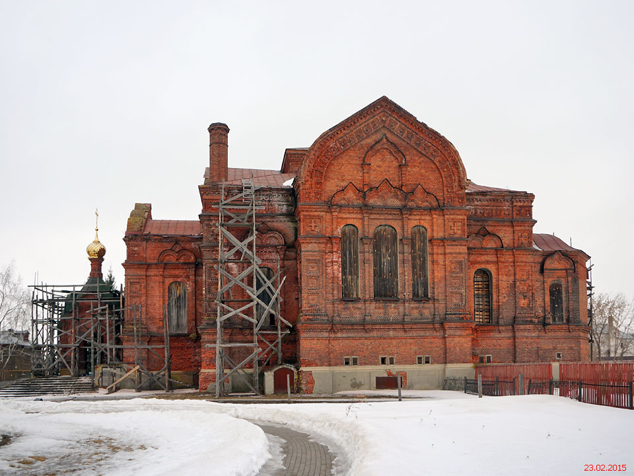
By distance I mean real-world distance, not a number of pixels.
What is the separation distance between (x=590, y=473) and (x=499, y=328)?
23.3m

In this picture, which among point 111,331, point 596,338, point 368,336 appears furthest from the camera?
point 596,338

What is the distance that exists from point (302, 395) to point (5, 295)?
28045mm

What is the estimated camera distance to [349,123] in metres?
31.4

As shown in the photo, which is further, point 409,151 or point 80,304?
point 80,304

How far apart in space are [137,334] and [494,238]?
62.3 feet

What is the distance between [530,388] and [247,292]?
13464mm

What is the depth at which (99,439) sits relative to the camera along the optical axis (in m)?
16.9

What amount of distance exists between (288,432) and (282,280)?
1287 centimetres

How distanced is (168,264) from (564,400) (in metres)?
22.6

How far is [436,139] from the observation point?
1264 inches

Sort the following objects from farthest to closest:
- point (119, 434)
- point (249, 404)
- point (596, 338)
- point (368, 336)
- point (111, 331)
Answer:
point (596, 338), point (111, 331), point (368, 336), point (249, 404), point (119, 434)

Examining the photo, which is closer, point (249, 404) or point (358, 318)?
point (249, 404)

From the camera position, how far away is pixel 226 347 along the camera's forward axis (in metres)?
31.0

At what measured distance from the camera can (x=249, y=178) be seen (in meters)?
34.2

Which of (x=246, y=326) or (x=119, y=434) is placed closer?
(x=119, y=434)

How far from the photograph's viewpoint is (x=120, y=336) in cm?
3550

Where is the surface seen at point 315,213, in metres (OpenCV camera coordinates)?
(-0.07, -1.09, 30.33)

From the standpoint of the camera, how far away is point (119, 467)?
1330 centimetres

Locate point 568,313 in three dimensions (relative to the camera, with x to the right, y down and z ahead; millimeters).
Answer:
(12869, 3862, 34281)

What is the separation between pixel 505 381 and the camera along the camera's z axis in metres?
24.9

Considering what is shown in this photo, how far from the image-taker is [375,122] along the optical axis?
31797mm

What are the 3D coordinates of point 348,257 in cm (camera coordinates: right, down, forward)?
(144, 89, 3077)
